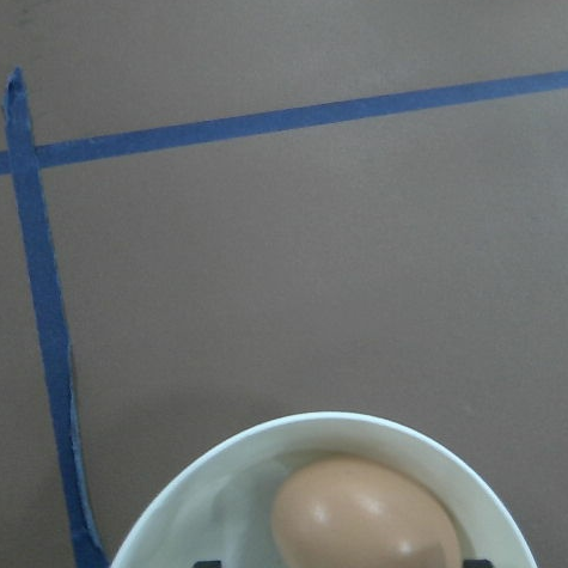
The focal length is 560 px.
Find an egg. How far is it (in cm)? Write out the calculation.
Position in the image: (346, 511)
Edges: (272, 511), (445, 511)
Apparent size = 445 − 272 = 173 px
Actual size ≈ 5.1 cm
Distance = focal length × actual size / apparent size = 560 × 5.1 / 173 = 16.5 cm
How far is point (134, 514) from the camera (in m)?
0.180
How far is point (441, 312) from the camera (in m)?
0.223
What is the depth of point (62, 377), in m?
0.189
